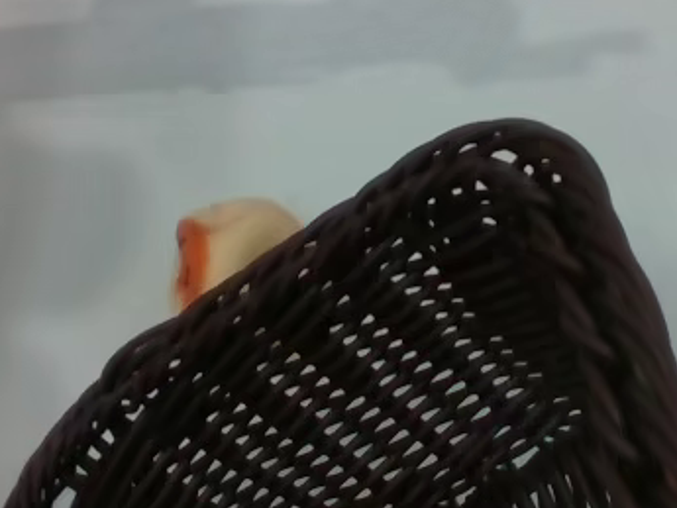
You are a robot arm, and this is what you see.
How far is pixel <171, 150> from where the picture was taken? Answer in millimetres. 531 mm
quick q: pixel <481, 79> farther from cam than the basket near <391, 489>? yes
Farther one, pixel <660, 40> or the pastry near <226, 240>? pixel <660, 40>
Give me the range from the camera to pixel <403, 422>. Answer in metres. 0.355 m
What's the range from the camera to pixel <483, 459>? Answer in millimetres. 365 mm
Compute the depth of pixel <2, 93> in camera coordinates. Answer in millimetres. 576 mm
